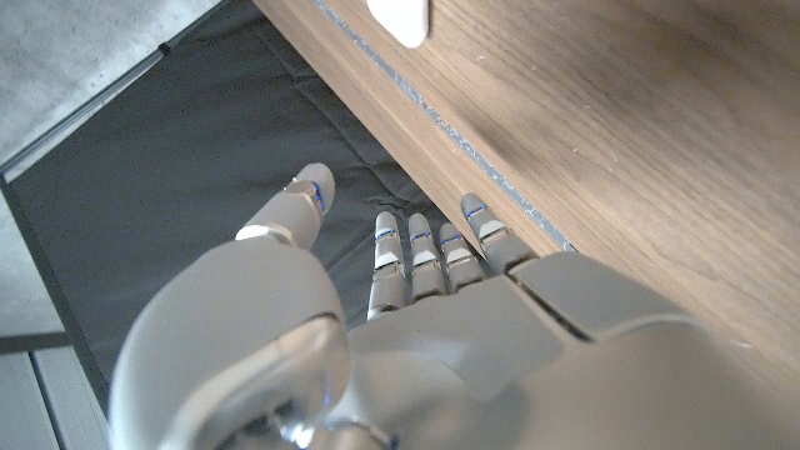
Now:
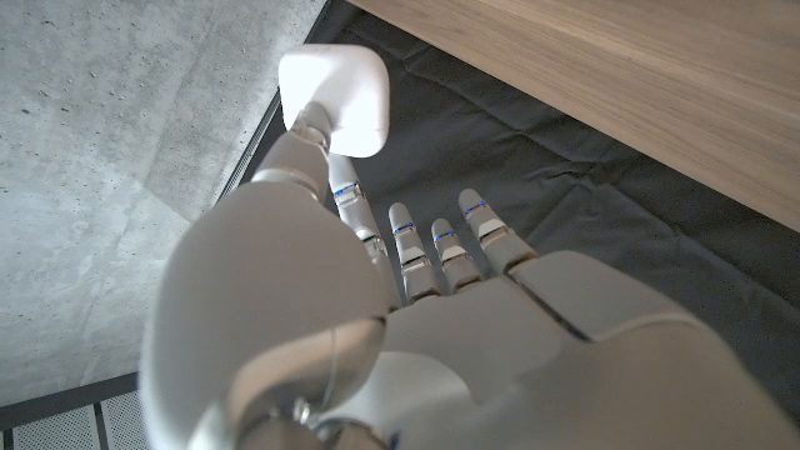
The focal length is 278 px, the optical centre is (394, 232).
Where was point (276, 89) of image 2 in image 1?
[157, 48]
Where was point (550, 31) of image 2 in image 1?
[374, 99]
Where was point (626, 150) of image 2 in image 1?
[427, 198]
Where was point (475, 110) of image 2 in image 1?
[340, 138]
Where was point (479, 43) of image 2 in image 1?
[344, 88]
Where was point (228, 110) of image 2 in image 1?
[81, 44]
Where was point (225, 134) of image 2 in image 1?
[70, 68]
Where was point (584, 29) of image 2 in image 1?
[387, 106]
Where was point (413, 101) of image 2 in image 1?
[293, 113]
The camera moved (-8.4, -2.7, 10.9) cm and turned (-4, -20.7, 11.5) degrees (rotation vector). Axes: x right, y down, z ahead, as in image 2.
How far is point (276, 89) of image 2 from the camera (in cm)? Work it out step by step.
In image 1: (157, 48)
Lens distortion: small, but non-square pixels can throw off triangulation
Depth ≈ 85.3 cm
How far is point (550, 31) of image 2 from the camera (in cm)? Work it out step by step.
In image 1: (374, 99)
Lens distortion: small, but non-square pixels can throw off triangulation
Depth ≈ 29.2 cm
